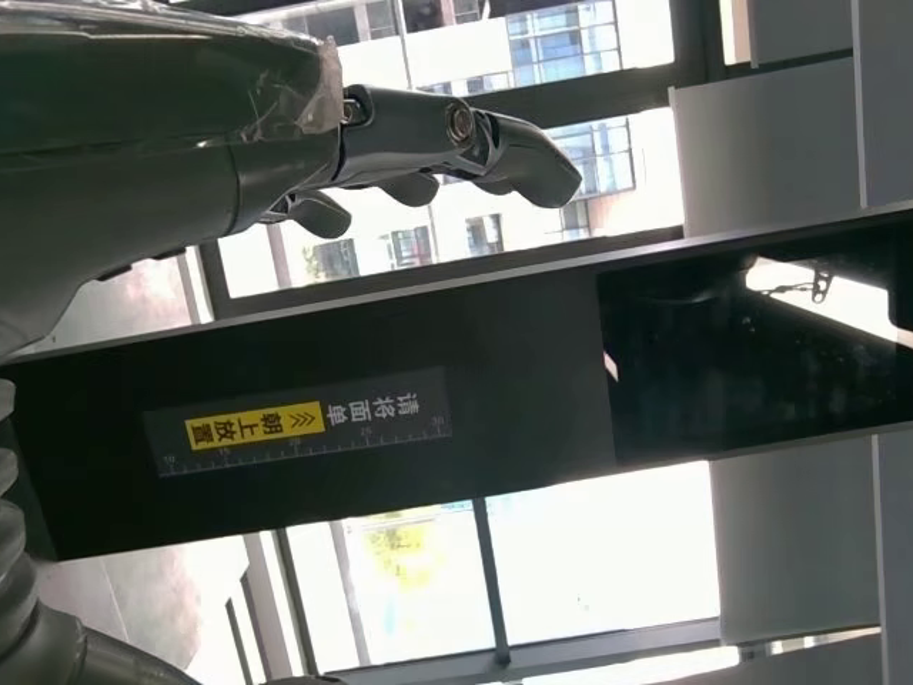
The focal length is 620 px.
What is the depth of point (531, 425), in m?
0.361
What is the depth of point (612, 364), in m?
0.353
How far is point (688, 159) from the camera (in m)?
1.806
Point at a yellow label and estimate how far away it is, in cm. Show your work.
Pixel: (294, 420)
Opposite edges: (188, 435), (321, 416)
Size in pixels = sqrt((321 - 188)^2 + (435 - 416)^2) = 134 px
True size: about 8.1 cm
Distance from the camera = focal length * true size / size in pixels = 620 * 8.1 / 134 = 37.5 cm
